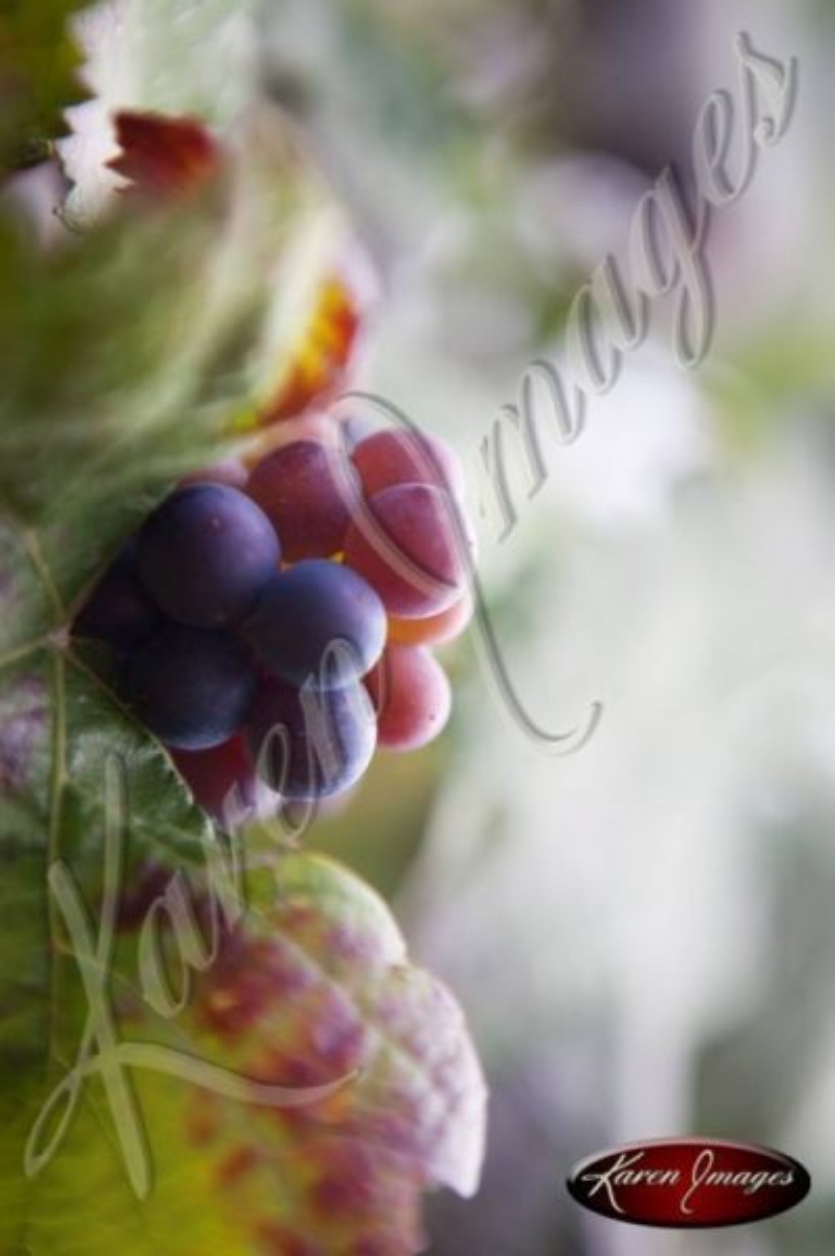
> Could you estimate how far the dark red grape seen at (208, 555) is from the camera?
roughly 263 mm
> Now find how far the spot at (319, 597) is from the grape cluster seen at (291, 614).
roughly 3 mm
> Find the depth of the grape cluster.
roughly 263 mm
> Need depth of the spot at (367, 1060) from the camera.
roughly 287 mm
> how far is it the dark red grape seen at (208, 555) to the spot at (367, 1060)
roughly 59 mm
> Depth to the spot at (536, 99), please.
roughly 297 mm
